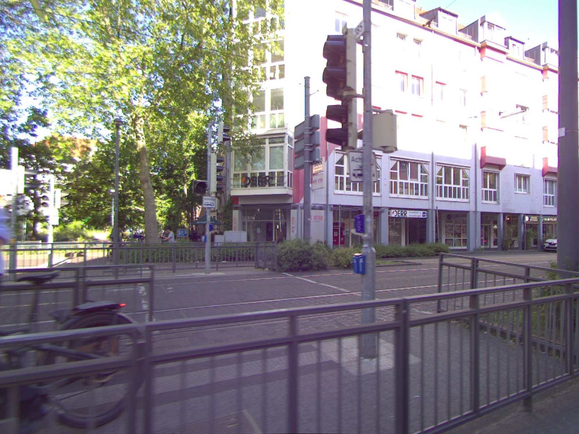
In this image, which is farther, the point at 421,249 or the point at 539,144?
the point at 539,144

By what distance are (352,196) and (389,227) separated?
7.35 meters

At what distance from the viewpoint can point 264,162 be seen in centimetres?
2069

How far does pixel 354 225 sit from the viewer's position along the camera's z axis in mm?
30713

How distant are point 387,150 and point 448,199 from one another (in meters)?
24.6

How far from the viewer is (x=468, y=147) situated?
27.3 meters

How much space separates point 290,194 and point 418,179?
1036 centimetres

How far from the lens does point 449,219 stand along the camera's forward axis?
30.5 meters

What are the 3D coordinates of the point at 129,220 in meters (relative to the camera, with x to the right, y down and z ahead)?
(-13.41, 0.29, 30.76)

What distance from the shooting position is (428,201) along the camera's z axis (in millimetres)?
25328

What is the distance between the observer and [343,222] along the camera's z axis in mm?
30757

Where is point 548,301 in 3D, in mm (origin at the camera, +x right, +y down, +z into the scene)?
(3644, 1139, 4827)

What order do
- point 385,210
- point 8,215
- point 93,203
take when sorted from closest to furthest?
point 8,215 → point 385,210 → point 93,203

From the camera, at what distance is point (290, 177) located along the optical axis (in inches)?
829

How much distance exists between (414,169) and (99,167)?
78.1 ft

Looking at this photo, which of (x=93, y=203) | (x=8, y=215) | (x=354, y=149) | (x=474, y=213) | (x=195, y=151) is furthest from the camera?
(x=195, y=151)

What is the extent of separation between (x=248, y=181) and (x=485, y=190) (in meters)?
19.8

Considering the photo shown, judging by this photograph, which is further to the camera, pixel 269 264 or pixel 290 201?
pixel 290 201

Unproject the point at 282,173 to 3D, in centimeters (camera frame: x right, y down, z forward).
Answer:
(-40, -240, 2058)

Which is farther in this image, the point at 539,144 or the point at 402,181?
the point at 539,144

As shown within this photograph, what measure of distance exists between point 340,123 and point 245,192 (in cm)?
1713

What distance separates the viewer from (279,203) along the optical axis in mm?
24027

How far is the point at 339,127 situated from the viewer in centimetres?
408
